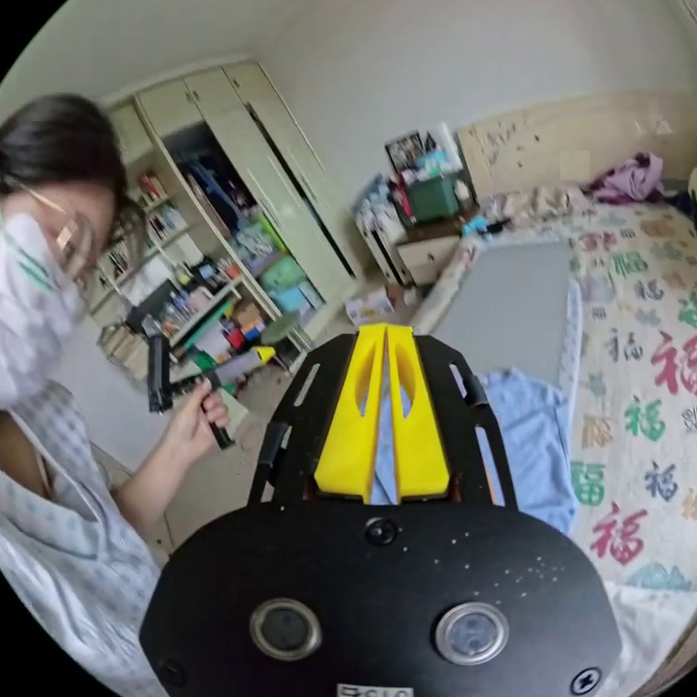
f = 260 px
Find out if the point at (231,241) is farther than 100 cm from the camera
Yes.
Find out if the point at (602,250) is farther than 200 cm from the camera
No.
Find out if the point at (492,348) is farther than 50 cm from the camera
Yes.
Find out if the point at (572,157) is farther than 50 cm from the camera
Yes.
